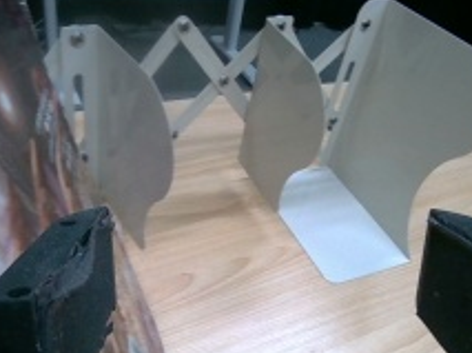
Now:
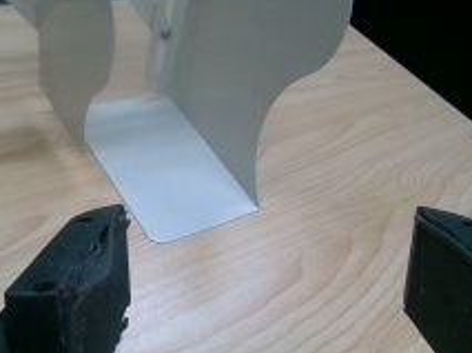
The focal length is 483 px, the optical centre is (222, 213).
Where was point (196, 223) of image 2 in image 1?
[360, 269]
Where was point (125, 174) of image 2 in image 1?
[304, 228]
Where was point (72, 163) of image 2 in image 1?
[262, 219]
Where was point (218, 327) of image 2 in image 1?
[384, 351]
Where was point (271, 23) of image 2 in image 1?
[428, 116]
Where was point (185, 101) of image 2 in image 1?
[344, 171]
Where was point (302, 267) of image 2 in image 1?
hidden
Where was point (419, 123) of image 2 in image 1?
out of view
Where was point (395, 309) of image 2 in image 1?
out of view
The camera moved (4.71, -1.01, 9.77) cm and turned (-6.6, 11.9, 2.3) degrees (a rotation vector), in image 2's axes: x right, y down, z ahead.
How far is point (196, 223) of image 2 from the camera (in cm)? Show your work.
Match in image 1: (360, 269)
Lens distortion: small
Without the rotation = (360, 269) rotated by (6.6, -11.9, -2.3) degrees = (257, 209)
Shift in x = 257 - 196 = 61 px
Pixels from centre = 257 - 222 = 35 px
Depth = (focal length * move right - pixels from centre * move ahead) / shift = (483 * 4.71 - 35 * 9.77) / 61 = (2274.93 - 341.95) / 61 = 1932.98 / 61 = 31.7 cm
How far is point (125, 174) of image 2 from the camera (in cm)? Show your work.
Match in image 1: (304, 228)
Lens distortion: small
Without the rotation = (304, 228) rotated by (6.6, -11.9, -2.3) degrees = (202, 171)
Shift in x = 202 - 125 = 77 px
Pixels from centre = 202 - 222 = -20 px
Depth = (focal length * move right - pixels from centre * move ahead) / shift = (483 * 4.71 - (-20) * 9.77) / 77 = (2274.93 - (-195.4)) / 77 = 2470.33 / 77 = 32.1 cm
